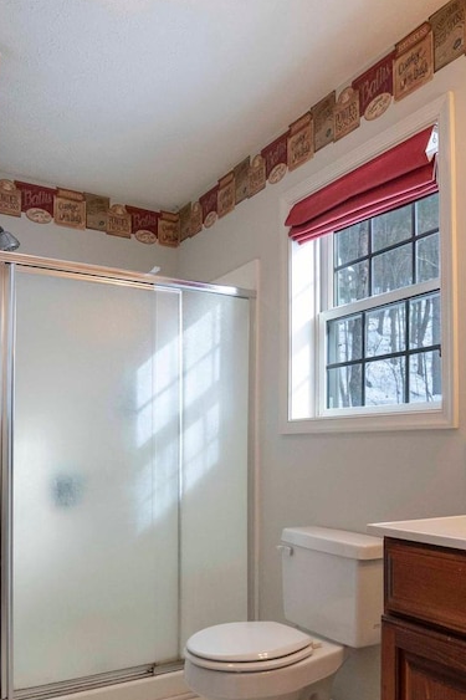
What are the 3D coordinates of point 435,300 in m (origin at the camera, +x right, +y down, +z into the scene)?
(0.69, -0.16, 2.11)

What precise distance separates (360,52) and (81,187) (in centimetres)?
168

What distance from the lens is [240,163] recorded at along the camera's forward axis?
3067 millimetres

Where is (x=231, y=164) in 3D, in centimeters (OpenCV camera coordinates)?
(-1, -90, 311)

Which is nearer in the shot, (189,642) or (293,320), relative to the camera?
(189,642)

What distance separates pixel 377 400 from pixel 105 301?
1161 millimetres

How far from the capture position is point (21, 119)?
2715 mm

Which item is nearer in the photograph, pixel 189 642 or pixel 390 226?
pixel 189 642

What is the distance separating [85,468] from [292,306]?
1.09 metres

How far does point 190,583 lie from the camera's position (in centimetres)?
256

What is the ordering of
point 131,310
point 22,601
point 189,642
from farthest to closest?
point 131,310
point 22,601
point 189,642

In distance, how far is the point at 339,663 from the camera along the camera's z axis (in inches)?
73.4

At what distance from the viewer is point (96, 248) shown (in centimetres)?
340

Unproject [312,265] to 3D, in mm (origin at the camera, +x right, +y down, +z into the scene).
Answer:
(339, -350, 2651)

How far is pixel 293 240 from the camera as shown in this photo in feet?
8.63

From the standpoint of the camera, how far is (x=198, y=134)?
2.83 m

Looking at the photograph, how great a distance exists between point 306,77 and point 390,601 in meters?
1.94

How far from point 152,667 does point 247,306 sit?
165 centimetres

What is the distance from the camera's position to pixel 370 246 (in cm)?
246

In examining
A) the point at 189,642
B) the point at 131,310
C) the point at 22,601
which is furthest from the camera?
the point at 131,310

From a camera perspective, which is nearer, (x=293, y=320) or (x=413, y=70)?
(x=413, y=70)

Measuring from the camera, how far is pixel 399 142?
7.04ft

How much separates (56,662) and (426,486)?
1.53 m
